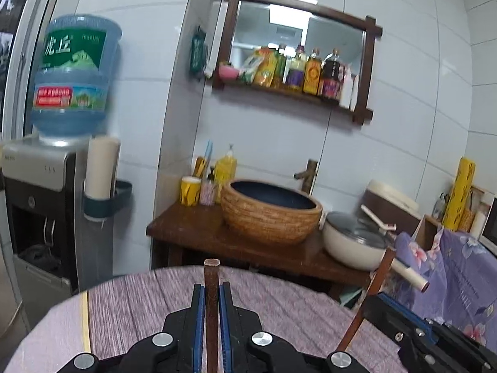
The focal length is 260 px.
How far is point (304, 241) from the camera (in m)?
0.92
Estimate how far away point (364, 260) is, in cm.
71.8
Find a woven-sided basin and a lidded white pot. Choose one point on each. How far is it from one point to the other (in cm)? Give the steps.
Woven-sided basin: pixel (271, 212), depth ≈ 76.3 cm
Lidded white pot: pixel (356, 243), depth ≈ 71.1 cm
Difference in the image plane ≈ 29.1 cm
Depth difference = 76.3 - 71.1 = 5.2 cm
Total distance = sqrt(difference in the image plane^2 + depth difference^2) = sqrt(29.1^2 + 5.2^2) = 29.6 cm
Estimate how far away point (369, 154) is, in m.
1.01
